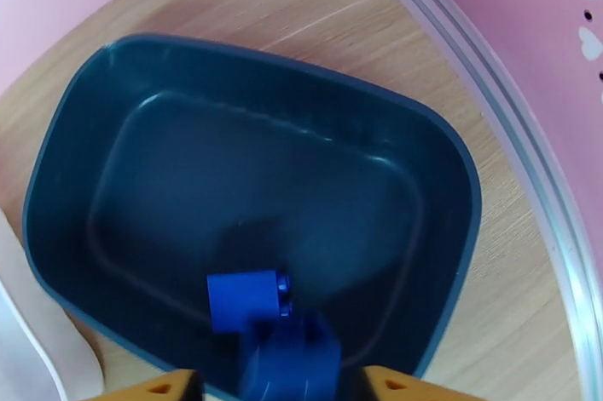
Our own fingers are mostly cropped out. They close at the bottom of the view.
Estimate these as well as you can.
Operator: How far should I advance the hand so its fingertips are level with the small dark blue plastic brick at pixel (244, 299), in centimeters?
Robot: 8.8 centimeters in the pointing direction.
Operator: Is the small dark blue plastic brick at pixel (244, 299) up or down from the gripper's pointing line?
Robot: It's down.
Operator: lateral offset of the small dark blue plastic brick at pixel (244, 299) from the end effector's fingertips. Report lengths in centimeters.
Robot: Maybe 1.7 centimeters to the left.
